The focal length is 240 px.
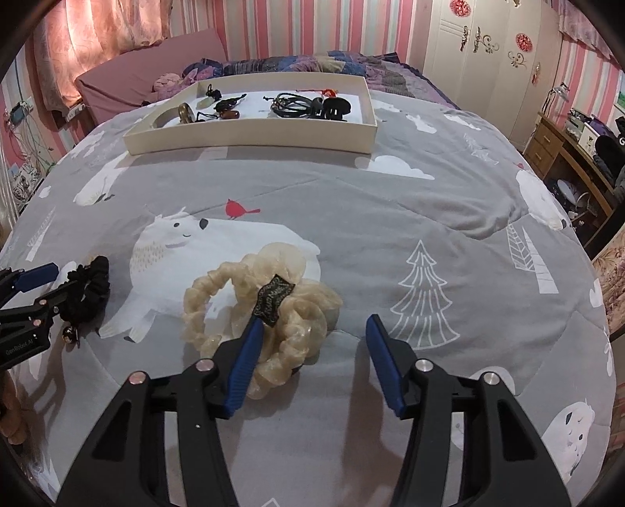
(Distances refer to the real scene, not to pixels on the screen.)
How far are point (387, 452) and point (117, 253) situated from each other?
0.771 ft

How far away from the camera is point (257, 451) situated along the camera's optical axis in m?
0.088

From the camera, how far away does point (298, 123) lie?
20.9cm

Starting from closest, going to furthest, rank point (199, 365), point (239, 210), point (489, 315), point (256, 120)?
1. point (199, 365)
2. point (489, 315)
3. point (239, 210)
4. point (256, 120)

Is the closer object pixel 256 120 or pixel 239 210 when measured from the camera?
pixel 239 210

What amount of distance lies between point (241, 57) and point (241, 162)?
3042 millimetres

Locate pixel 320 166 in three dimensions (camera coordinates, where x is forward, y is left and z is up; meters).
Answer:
(0.212, -0.007, 0.083)

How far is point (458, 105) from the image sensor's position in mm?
1734

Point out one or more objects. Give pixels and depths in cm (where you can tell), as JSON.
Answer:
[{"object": "cream tray", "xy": [250, 139], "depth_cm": 22.8}, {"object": "small bell", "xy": [69, 334]}, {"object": "cream scrunchie", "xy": [266, 308], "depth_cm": 11.4}, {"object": "grey bedspread", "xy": [391, 218], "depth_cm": 17.8}]

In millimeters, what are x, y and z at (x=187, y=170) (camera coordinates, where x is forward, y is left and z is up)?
(213, 130, 89)

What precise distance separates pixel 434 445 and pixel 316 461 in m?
0.076

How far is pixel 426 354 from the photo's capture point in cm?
11.9

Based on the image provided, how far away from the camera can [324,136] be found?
0.219 m

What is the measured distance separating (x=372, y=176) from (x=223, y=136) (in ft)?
0.536

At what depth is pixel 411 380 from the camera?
0.070m

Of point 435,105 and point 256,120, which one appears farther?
point 435,105

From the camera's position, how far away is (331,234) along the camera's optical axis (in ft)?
0.548

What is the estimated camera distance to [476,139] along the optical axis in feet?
0.938
